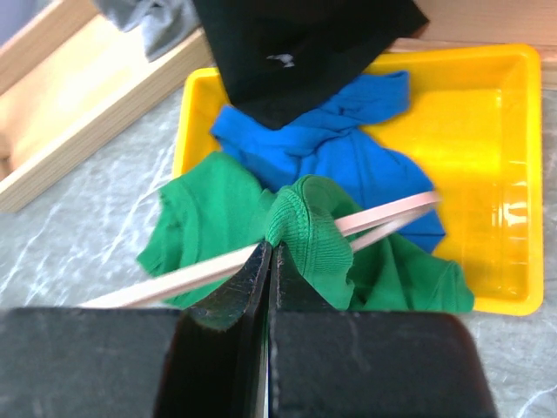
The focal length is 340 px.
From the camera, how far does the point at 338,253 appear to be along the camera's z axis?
157mm

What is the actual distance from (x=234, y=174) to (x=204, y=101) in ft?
0.44

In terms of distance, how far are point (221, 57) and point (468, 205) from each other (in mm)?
288

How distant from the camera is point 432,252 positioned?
36.0 cm

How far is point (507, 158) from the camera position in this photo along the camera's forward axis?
344 millimetres

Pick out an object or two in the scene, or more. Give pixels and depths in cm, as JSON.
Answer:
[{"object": "yellow tray", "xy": [514, 174], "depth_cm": 32.6}]

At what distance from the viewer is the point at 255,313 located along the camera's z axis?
0.246 ft

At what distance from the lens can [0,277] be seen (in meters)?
0.55

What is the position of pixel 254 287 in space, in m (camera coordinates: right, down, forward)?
(-0.008, 0.022, 0.092)

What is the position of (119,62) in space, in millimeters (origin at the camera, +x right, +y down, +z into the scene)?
(-261, -228, 533)

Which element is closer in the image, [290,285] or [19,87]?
[290,285]

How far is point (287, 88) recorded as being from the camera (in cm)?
36.8

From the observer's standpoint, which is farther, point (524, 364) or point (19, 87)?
point (19, 87)

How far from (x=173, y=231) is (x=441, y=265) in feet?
0.87

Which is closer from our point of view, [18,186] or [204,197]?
[204,197]

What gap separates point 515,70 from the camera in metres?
0.33

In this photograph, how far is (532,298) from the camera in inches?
11.07

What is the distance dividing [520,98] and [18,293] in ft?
2.34
